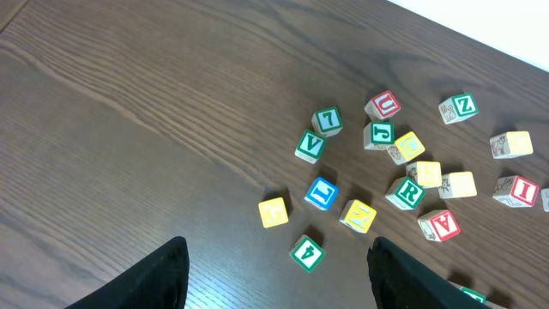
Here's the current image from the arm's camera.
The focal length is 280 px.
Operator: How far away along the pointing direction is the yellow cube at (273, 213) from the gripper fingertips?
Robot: 8 inches
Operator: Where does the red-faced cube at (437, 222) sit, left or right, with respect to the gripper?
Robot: Right
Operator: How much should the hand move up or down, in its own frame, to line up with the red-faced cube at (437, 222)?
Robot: 6 inches down
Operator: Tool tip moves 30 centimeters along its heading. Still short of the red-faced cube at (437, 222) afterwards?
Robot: No
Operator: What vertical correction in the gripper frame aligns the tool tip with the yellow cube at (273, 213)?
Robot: 5 inches down
